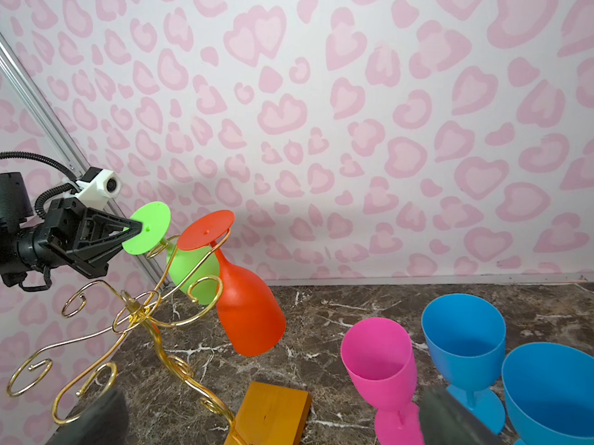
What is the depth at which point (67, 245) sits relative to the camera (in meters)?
0.39

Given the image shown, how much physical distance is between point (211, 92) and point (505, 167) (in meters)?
0.53

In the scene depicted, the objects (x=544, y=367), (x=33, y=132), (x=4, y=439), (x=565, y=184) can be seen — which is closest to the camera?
(x=544, y=367)

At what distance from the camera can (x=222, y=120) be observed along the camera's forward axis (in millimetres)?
640

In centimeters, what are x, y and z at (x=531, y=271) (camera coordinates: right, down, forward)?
(41.9, 8.3, 61.3)

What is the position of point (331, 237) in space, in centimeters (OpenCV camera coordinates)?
(7.3, 3.3, 71.6)

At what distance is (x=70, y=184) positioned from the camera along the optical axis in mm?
444

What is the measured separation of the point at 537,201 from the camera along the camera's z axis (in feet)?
1.78

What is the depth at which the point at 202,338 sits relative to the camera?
0.75 meters

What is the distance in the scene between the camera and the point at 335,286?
2.391 ft

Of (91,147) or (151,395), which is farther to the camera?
(91,147)

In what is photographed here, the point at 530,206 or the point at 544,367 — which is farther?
the point at 530,206

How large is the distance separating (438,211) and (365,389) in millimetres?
354

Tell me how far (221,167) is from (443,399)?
0.67 metres

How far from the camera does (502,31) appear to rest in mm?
440

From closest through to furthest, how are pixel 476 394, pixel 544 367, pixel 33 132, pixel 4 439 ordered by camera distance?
pixel 544 367
pixel 476 394
pixel 4 439
pixel 33 132

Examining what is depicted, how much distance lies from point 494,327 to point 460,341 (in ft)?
0.18

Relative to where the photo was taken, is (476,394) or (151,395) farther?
(151,395)

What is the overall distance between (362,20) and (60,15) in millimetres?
608

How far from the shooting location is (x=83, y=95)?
2.320 ft

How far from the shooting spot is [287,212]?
28.17 inches

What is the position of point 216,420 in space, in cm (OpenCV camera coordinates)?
(-14.9, 33.7, 56.7)

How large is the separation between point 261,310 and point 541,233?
0.49 m
